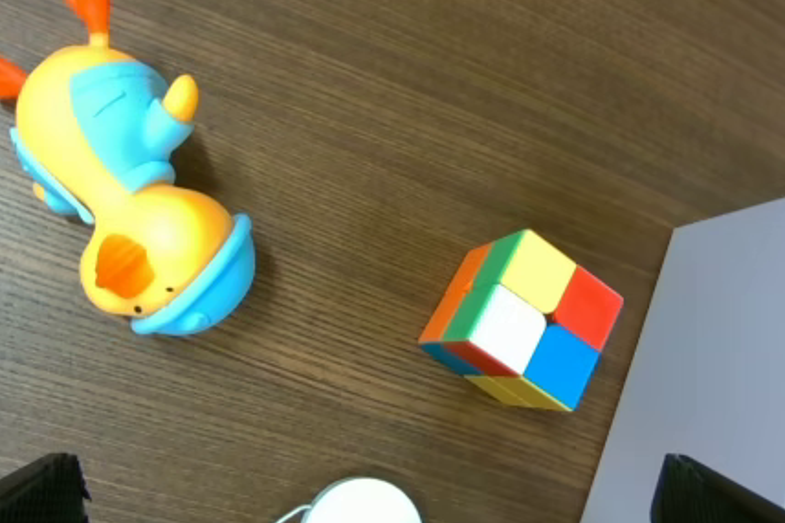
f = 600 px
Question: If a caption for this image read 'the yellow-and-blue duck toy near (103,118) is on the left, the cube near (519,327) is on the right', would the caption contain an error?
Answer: No.

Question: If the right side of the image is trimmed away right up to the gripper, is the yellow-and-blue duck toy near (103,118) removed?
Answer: No.

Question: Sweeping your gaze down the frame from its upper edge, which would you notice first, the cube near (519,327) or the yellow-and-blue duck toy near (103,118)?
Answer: The yellow-and-blue duck toy.

